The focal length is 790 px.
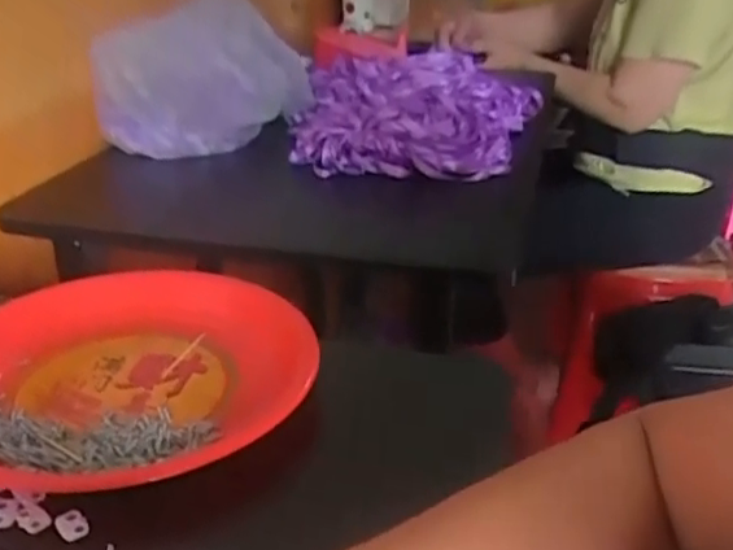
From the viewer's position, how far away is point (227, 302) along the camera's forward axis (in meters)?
0.559

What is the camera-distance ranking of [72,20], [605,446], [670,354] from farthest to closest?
[670,354]
[72,20]
[605,446]

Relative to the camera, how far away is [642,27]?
131.4 cm

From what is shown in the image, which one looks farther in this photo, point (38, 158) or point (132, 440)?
point (38, 158)

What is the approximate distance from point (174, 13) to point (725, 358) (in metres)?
0.753

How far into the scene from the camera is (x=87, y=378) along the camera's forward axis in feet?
1.613

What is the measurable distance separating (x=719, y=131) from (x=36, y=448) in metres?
1.214

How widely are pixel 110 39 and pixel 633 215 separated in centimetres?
86.1

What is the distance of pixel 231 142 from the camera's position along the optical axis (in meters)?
0.896

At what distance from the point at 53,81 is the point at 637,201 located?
889mm

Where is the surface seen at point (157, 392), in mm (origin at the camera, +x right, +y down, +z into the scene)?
(-126, 71, 478)

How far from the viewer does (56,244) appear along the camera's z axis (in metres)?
0.725

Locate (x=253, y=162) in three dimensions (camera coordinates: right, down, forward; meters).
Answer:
(-0.129, -0.128, 0.902)

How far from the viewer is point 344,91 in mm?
971

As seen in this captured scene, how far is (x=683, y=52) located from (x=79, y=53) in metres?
0.888

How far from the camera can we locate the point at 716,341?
1.006 m

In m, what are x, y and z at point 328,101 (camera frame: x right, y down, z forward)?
(-0.047, -0.214, 0.980)

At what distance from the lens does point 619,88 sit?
1.220m

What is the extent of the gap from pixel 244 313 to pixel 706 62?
1.001m

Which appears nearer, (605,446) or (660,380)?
(605,446)

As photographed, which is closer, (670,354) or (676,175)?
(670,354)

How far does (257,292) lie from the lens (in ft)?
1.817

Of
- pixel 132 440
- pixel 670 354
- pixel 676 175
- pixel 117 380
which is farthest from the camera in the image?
pixel 676 175
